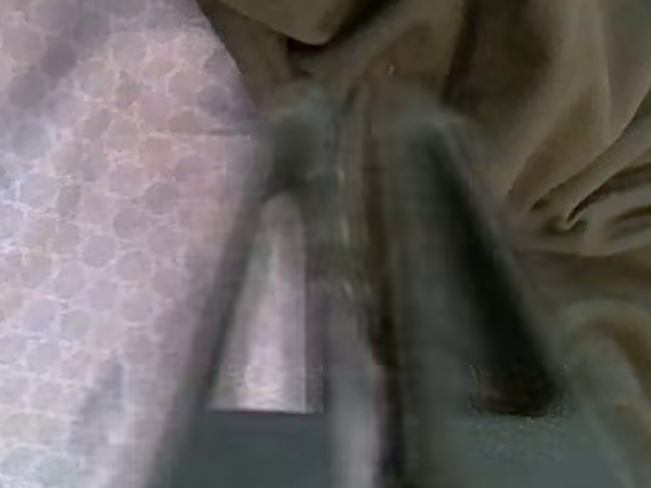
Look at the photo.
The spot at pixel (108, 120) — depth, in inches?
7.4
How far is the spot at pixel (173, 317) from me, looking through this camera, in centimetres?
21.3
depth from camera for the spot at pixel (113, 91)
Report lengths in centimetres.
18.6
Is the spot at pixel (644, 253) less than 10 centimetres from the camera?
No
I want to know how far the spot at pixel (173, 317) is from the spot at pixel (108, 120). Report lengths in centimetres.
4.8
